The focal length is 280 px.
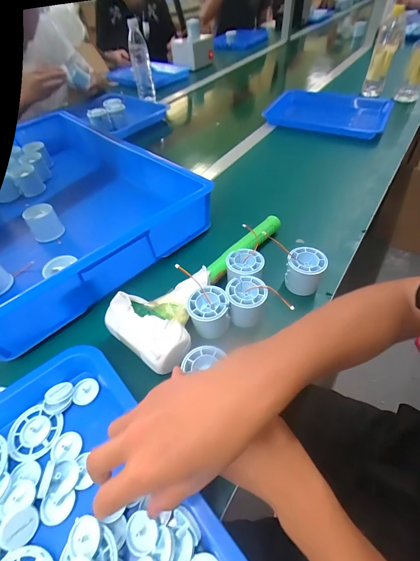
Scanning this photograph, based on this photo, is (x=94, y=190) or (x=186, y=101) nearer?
(x=94, y=190)

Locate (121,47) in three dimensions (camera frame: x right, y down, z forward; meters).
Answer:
(-0.495, -1.306, 1.592)

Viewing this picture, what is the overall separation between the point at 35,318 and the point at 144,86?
1045mm

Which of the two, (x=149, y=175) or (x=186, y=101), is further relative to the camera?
(x=186, y=101)

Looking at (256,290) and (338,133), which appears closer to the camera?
(256,290)

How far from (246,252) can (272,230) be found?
0.113m

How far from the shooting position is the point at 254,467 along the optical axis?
0.805ft

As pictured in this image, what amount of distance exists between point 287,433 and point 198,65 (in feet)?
5.617

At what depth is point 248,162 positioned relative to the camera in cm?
82.4

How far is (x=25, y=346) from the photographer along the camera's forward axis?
1.280 feet

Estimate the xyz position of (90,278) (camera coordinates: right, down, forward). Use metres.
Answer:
(-0.171, -0.004, 0.407)

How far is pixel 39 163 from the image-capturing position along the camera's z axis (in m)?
0.687

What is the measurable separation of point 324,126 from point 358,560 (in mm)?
872

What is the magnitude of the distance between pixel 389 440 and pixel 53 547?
1.416ft

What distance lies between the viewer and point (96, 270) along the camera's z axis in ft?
1.320

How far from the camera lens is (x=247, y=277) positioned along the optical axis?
0.396 meters

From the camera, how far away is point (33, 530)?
25.9 cm

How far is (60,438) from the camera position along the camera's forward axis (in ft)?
1.014

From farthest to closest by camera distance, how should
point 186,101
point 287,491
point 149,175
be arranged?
point 186,101, point 149,175, point 287,491

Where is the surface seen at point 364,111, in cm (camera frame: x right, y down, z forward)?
(52.4, -57.4, 96.2)

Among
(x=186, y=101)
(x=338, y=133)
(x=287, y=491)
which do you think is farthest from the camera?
(x=186, y=101)

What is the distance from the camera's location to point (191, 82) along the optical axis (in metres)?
1.430

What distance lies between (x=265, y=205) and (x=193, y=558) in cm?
92.4
